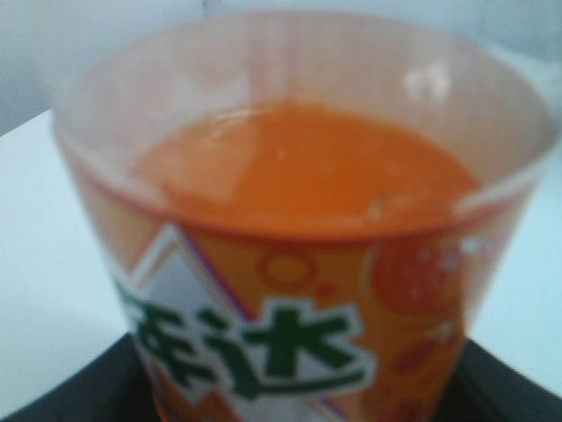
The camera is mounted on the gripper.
Query: distance the surface at (65, 358) and the surface at (544, 236)
A. 25 centimetres
B. 49 centimetres
Result: A. 25 centimetres
Query: Work out how far the surface at (13, 158) is from the camera's viewpoint.
A. 14 centimetres
B. 62 centimetres
C. 30 centimetres
Result: C. 30 centimetres
Query: Find the distance between the surface at (86, 283) and the camera.
A. 22 centimetres
B. 10 centimetres
C. 5 centimetres
D. 2 centimetres
Result: A. 22 centimetres
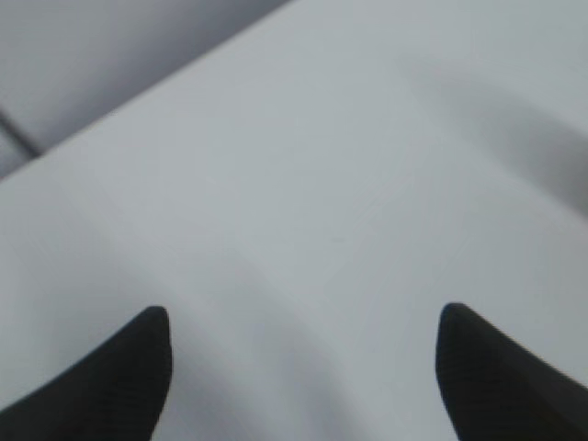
Query: distance the surface at (313, 190) and the surface at (38, 248)
A. 15 centimetres
B. 112 centimetres
C. 58 centimetres
D. 30 centimetres
Result: A. 15 centimetres
Query: Work out how far the surface at (205, 20) is from the camera's viewpoint.
A. 19 centimetres
B. 39 centimetres
Result: B. 39 centimetres
Query: Find the distance between the surface at (313, 190) and the camera.
A. 17 centimetres
B. 26 centimetres
Result: B. 26 centimetres
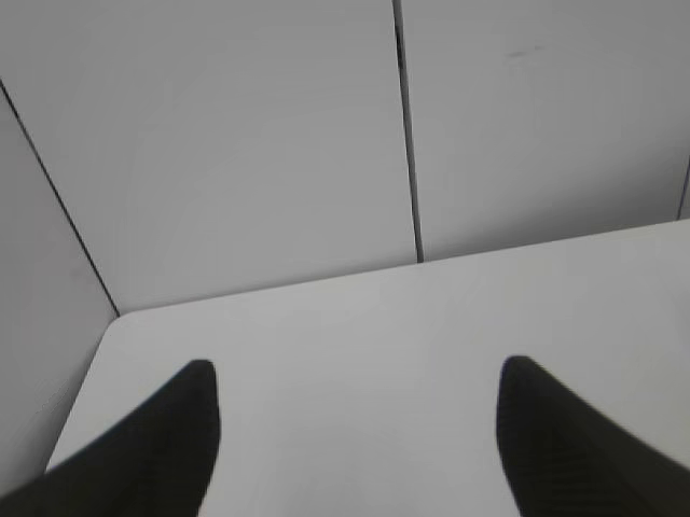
Query: distance the surface at (440, 494) and the surface at (478, 157)
A. 37 centimetres
B. 71 centimetres
Result: A. 37 centimetres
Query: Work out how far the surface at (478, 157) is from the camera's viewpoint.
A. 63 centimetres
B. 34 centimetres
C. 116 centimetres
Result: A. 63 centimetres
Query: Find the distance between the surface at (486, 133) and the camera.
A. 29 centimetres
B. 61 centimetres
C. 6 centimetres
D. 13 centimetres
Result: B. 61 centimetres
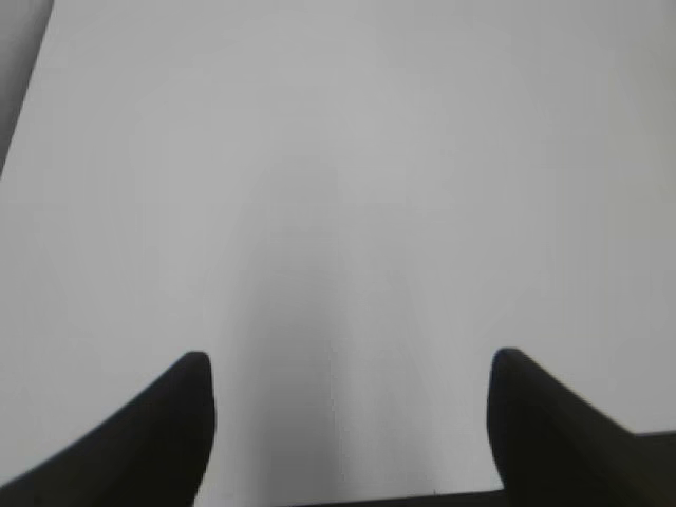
Query: distance the surface at (580, 139) and the surface at (364, 304)
A. 21 centimetres
B. 13 centimetres
Result: A. 21 centimetres
Query: Work out how far the surface at (364, 304) is from the camera's viewpoint.
A. 14 centimetres
B. 35 centimetres
C. 22 centimetres
Result: B. 35 centimetres
Query: Find the distance between the surface at (490, 334) and the camera.
A. 15 centimetres
B. 33 centimetres
Result: B. 33 centimetres
